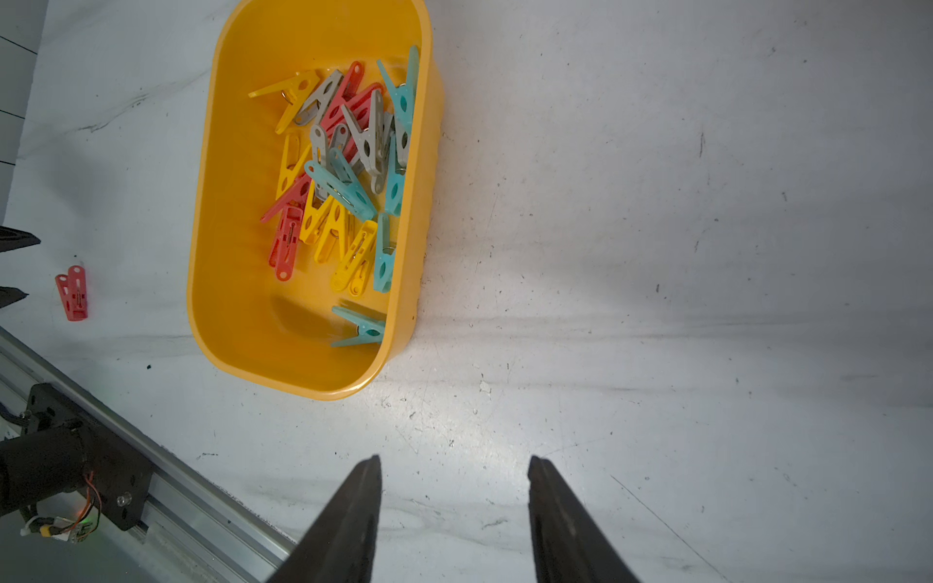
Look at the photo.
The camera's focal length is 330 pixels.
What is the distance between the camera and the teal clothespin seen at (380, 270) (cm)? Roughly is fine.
Roughly 25 cm
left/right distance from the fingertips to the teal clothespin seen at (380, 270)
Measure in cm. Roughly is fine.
6 cm left
